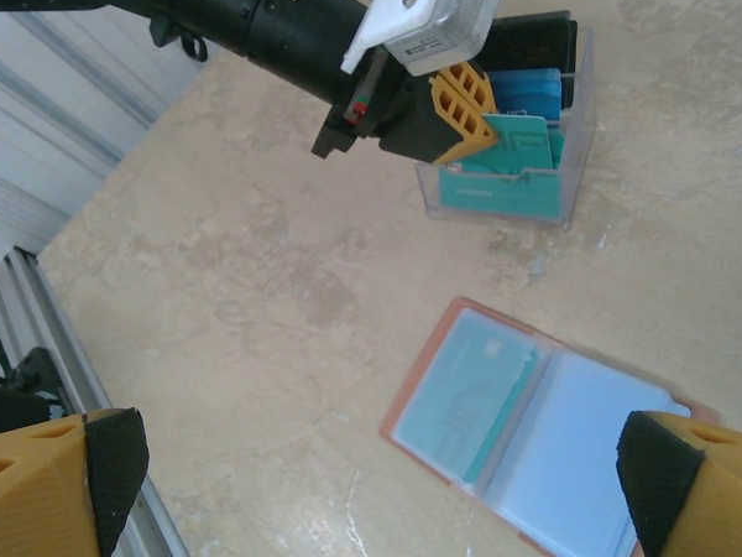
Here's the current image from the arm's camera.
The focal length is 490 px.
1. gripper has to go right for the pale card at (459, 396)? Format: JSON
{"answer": true}
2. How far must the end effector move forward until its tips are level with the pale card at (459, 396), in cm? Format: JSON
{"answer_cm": 15.9}
